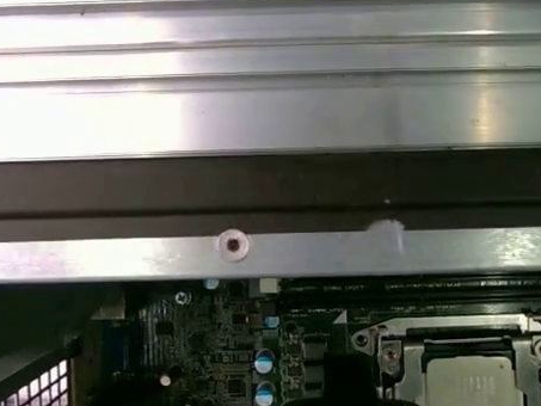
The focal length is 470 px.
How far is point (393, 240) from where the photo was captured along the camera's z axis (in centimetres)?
7.0

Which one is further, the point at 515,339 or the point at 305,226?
the point at 515,339

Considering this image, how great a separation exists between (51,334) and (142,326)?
0.08m

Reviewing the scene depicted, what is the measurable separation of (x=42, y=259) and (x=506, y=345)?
202 mm

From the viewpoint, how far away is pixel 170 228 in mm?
72

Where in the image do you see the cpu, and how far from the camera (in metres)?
[475, 383], 0.205 metres

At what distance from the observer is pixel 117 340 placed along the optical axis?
220 millimetres

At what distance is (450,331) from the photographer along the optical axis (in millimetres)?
211

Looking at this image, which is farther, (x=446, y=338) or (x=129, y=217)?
(x=446, y=338)

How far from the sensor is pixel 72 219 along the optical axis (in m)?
0.07

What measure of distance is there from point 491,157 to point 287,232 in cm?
3.3

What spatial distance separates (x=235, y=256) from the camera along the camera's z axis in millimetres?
72

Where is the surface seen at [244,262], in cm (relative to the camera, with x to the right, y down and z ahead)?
(-0.4, 0.9, 7.2)

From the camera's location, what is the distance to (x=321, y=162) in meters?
0.07

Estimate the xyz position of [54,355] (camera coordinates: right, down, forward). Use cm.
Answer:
(-7.7, 5.4, 17.9)

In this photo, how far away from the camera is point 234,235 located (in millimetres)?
72

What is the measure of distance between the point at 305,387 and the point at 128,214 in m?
0.17

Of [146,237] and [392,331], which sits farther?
[392,331]
